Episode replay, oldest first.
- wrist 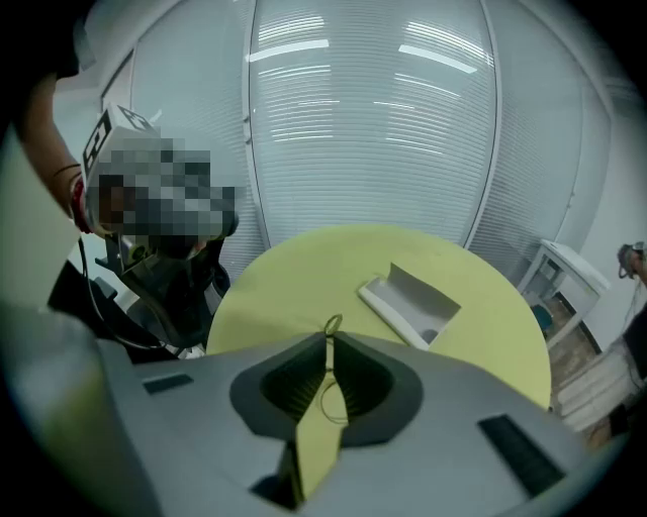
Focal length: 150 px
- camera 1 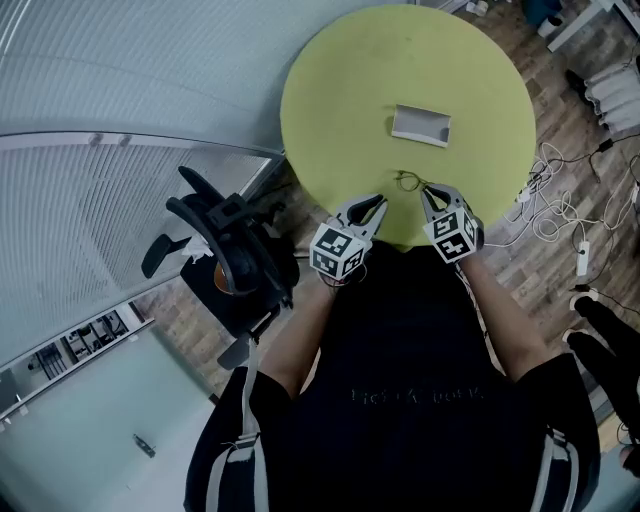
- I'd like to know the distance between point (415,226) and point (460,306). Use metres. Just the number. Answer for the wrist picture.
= 0.589
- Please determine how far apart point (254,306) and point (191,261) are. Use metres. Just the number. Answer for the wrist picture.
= 0.431
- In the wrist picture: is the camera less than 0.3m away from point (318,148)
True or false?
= false
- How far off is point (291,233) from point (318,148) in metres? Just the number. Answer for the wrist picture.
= 0.406
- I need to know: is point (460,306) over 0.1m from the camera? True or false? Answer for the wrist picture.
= true
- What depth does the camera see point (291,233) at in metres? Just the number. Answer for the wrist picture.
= 0.756
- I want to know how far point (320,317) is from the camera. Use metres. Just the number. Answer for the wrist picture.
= 0.265
